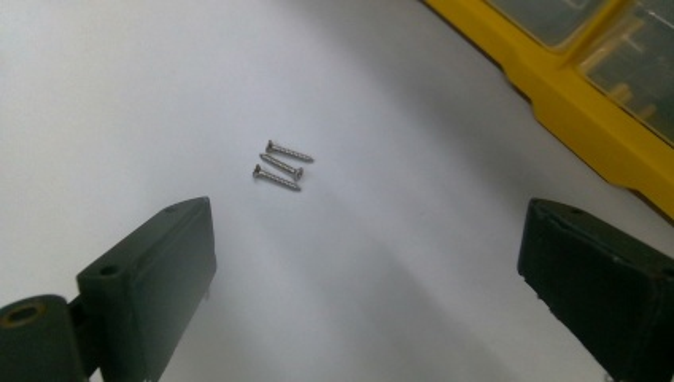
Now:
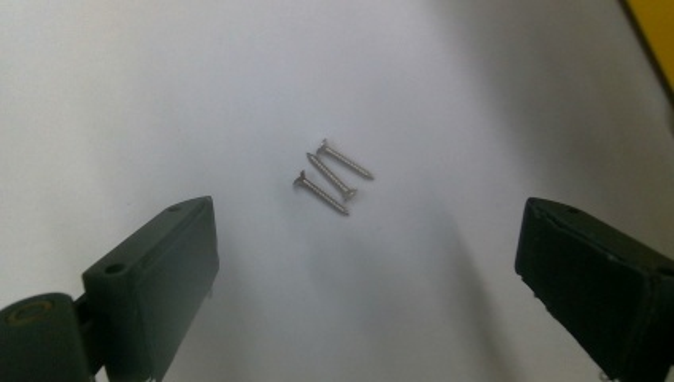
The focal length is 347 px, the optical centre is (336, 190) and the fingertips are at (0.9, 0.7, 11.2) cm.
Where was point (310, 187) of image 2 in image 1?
[266, 175]
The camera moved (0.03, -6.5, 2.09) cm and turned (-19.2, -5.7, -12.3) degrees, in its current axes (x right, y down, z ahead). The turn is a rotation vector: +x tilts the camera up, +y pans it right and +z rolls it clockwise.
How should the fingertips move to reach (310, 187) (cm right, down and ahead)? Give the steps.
In image 1: (266, 175)
Lens distortion: small
With the camera's turn undone = (266, 175) rotated by (19.2, 5.7, 12.3) degrees = (315, 42)
Disparity in y = 42 - 187 = -145 px
Pixels from centre = 42 - 190 = -148 px
Depth = (focal length * move down - pixels from centre * move ahead) / disparity = (347 * (-6.5) - (-148) * 2.09) / (-145) = (-2255.5 - (-309.32)) / (-145) = -1946.18 / (-145) = 13.4 cm
Right of the camera = (x - centre x) * depth / focal length = (310 - 336) * 13.4 / 347 = -1.0 cm
Down from the camera = (y - centre y) * depth / focal length = (187 - 190) * 13.4 / 347 = -0.1 cm
From the fingertips = (right, down, depth) - fingertips = (-1.0, -0.1, 13.4) - (0.9, 0.7, 11.2) = (-1.9, -0.8, 2.2) cm
Between the fingers? no
